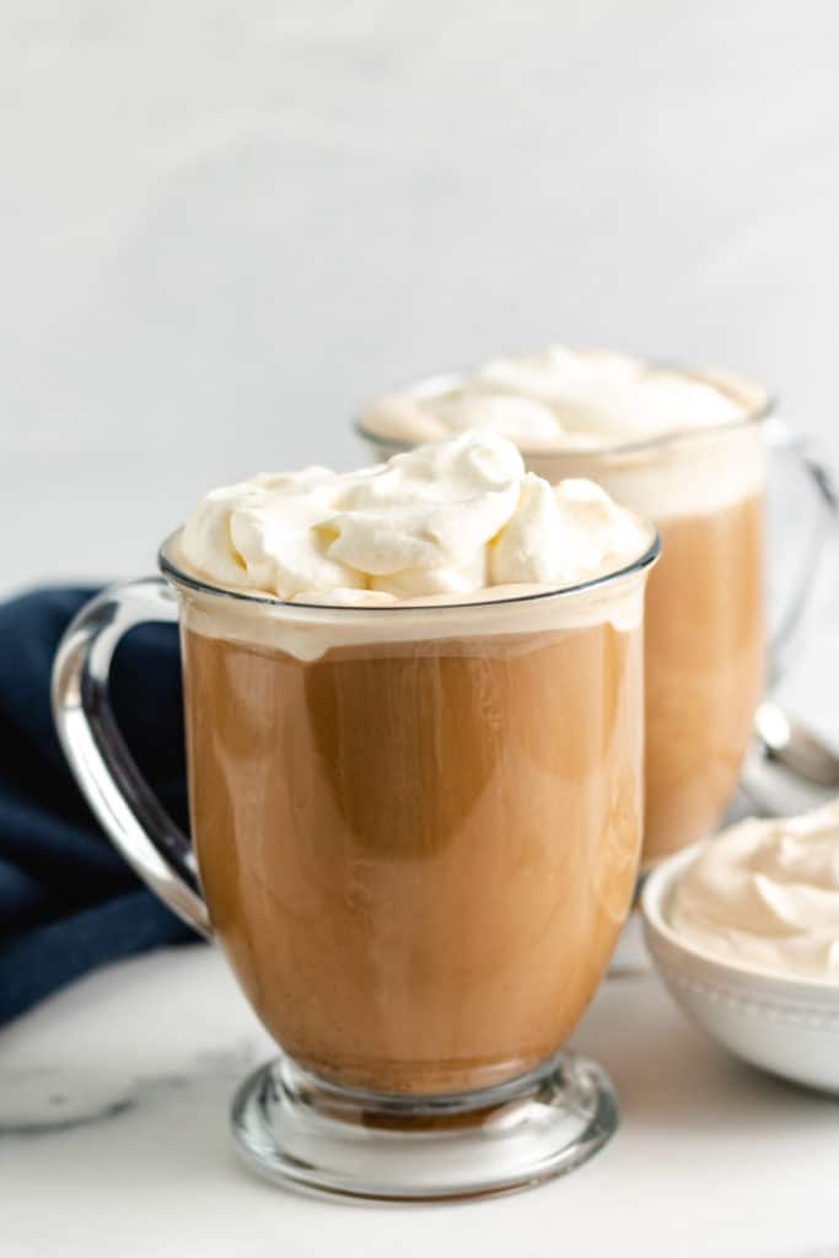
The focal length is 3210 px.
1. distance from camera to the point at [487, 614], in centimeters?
about 59.7 centimeters
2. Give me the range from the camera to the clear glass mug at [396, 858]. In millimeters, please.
about 614 millimeters
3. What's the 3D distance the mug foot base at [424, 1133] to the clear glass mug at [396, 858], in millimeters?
about 65 millimeters
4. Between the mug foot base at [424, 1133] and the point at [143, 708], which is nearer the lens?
the mug foot base at [424, 1133]
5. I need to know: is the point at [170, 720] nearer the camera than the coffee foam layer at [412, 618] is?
no
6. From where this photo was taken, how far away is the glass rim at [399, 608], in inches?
about 23.3 inches
